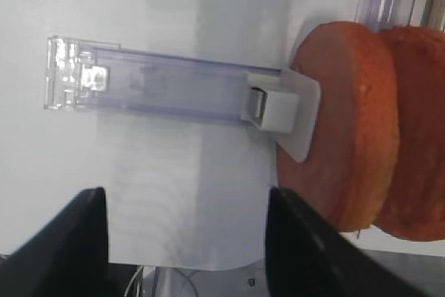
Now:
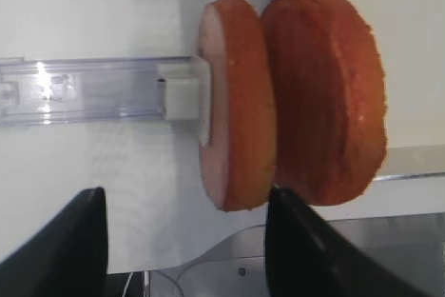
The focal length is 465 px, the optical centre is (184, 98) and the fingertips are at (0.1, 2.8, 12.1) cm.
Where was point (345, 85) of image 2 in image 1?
out of view
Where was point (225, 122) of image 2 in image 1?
[342, 144]
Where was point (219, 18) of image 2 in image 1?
[344, 42]
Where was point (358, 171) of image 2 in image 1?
out of view
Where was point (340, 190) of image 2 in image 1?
[438, 229]
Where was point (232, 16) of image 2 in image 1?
[361, 43]
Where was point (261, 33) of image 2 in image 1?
[392, 64]
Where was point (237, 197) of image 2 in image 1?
[342, 220]
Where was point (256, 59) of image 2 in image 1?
[387, 89]
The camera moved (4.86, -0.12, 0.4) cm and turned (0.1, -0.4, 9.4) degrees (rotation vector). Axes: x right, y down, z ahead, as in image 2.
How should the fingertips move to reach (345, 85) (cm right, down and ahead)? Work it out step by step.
Match in image 1: out of view, so can't triangulate
Depth ≈ 17.1 cm
Right of the camera = (x − centre x) × depth / focal length = (345 − 184) × 17.1 / 465 = 5.9 cm
Down from the camera = (y − centre y) × depth / focal length = (85 − 98) × 17.1 / 465 = -0.5 cm
Offset = (right, down, depth) − fingertips = (5.9, -0.5, 17.1) − (0.1, 2.8, 12.1) = (5.8, -3.3, 5.0) cm
Between the fingers? no
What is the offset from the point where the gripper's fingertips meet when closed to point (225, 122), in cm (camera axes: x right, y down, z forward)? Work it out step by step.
Match in image 1: (342, 144)
Lens distortion: small
Corrected for the turn = (342, 144) rotated by (-0.1, 0.4, -9.4) degrees = (351, 118)
Parallax in x = 351 − 225 = 126 px
Pixels from centre = 351 − 184 = 167 px
Depth = (focal length × move right − pixels from centre × move ahead) / parallax = (465 × 4.86 − 167 × 0.4) / 126 = (2259.9 − 66.8) / 126 = 2193.1 / 126 = 17.4 cm
Right of the camera = (x − centre x) × depth / focal length = (225 − 184) × 17.4 / 465 = 1.5 cm
Down from the camera = (y − centre y) × depth / focal length = (122 − 98) × 17.4 / 465 = 0.9 cm
Offset = (right, down, depth) − fingertips = (1.5, 0.9, 17.4) − (0.1, 2.8, 12.1) = (1.4, -1.9, 5.3) cm
Between the fingers? no
